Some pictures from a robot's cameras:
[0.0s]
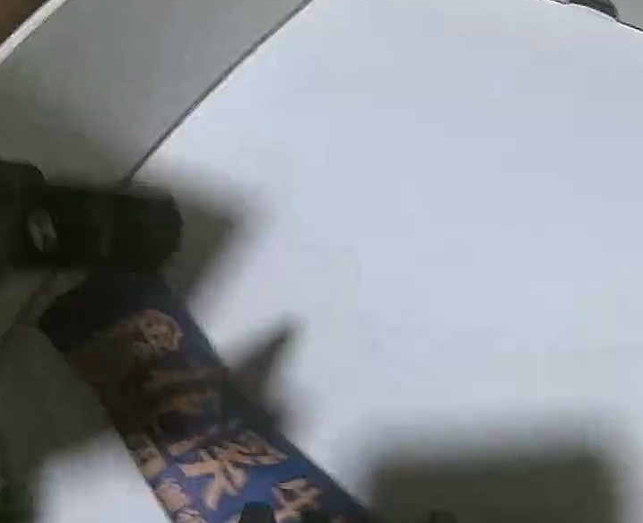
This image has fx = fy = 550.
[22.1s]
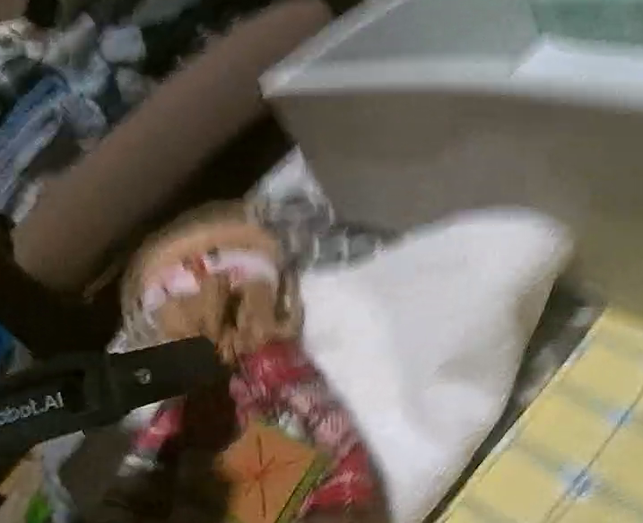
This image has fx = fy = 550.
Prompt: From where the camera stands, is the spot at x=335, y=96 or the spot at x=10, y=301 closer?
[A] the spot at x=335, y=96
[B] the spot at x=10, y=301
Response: [A] the spot at x=335, y=96

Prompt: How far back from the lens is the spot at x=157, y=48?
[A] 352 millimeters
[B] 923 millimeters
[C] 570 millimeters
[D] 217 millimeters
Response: [B] 923 millimeters

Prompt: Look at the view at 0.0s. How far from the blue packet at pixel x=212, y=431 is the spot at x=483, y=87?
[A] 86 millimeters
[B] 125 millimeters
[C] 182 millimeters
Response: [C] 182 millimeters

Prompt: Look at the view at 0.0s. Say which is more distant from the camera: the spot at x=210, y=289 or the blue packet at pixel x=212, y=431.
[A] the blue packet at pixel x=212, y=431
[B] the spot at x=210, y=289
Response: [B] the spot at x=210, y=289

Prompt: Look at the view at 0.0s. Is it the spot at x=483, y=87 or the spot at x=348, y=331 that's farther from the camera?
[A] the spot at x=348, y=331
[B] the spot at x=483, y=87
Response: [B] the spot at x=483, y=87

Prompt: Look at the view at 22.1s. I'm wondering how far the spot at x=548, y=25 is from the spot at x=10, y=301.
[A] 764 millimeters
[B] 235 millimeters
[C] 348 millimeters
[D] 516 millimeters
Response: [A] 764 millimeters

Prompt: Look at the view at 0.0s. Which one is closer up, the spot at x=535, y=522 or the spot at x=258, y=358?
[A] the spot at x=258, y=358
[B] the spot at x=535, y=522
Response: [B] the spot at x=535, y=522

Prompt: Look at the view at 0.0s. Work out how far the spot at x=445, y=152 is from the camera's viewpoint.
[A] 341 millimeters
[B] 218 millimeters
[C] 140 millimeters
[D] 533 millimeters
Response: [B] 218 millimeters

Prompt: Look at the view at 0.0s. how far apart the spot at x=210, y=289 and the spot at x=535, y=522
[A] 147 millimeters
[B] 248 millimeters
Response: [A] 147 millimeters

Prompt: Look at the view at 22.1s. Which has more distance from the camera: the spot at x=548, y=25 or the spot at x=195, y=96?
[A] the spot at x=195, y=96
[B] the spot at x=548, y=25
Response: [A] the spot at x=195, y=96

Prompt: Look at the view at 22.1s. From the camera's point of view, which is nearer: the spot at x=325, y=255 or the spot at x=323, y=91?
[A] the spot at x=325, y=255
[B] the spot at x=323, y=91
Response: [B] the spot at x=323, y=91

